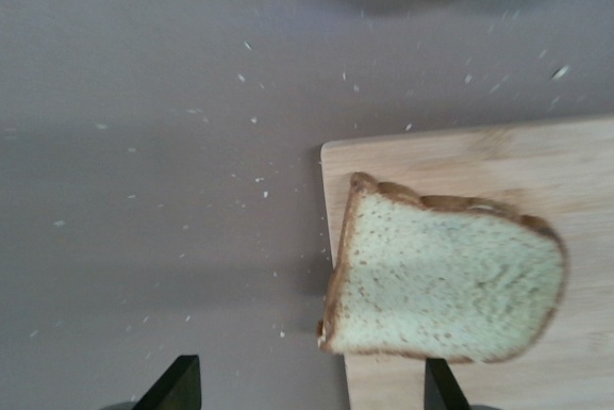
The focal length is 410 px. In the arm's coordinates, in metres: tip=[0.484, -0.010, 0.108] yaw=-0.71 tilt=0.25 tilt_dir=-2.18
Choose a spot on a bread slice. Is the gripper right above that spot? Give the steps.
Bread slice: at (454, 279)
Going straight down, the gripper lands at: (319, 248)
Offset right in the picture ≈ 0.082 m
Offset up in the picture ≈ -0.009 m
Picture right, in the arm's axes = (cos(yaw), sin(yaw)) = (cos(-0.71), sin(-0.71)) = (0.758, -0.652)
Picture up, in the arm's axes = (-sin(yaw), cos(yaw)) = (0.652, 0.758)
Move = offset right * picture right + offset up * picture up = 0.082 * (0.758, -0.652) + (-0.009) * (0.652, 0.758) = (0.056, -0.060) m
Goal = tip + move = (0.484, -0.010) + (0.056, -0.060) = (0.540, -0.070) m
Distance to move = sqrt(0.056^2 + (-0.060)^2) = 0.082 m
Lined up (within 0.02 m)? 0.082 >= 0.02, so no
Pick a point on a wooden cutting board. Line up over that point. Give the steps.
Wooden cutting board: at (592, 176)
Going straight down, the gripper lands at: (319, 248)
Offset right in the picture ≈ 0.162 m
Offset up in the picture ≈ 0.051 m
Picture right, in the arm's axes = (cos(yaw), sin(yaw)) = (cos(-0.71), sin(-0.71)) = (0.758, -0.652)
Picture up, in the arm's axes = (-sin(yaw), cos(yaw)) = (0.652, 0.758)
Move = offset right * picture right + offset up * picture up = 0.162 * (0.758, -0.652) + 0.051 * (0.652, 0.758) = (0.156, -0.067) m
Goal = tip + move = (0.484, -0.010) + (0.156, -0.067) = (0.640, -0.077) m
Distance to move = sqrt(0.156^2 + (-0.067)^2) = 0.170 m
Already lined up (within 0.02 m)? 0.170 >= 0.02, so no
